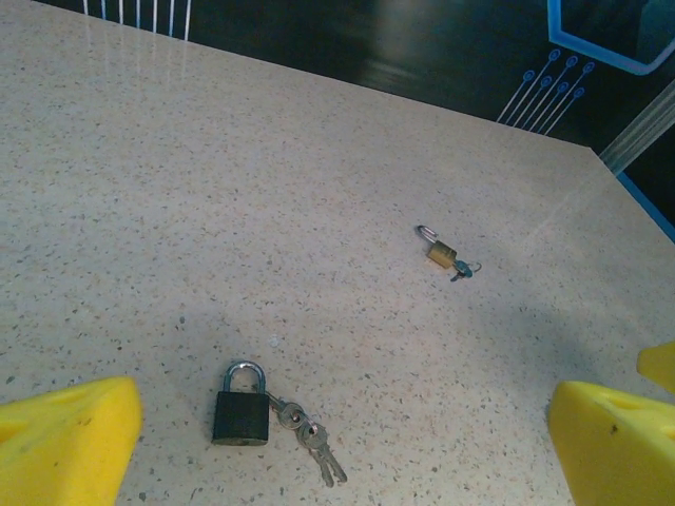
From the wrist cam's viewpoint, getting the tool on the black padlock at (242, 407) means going down.
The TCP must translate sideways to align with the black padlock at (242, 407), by 60 mm to the left.
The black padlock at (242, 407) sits 243 mm from the camera.
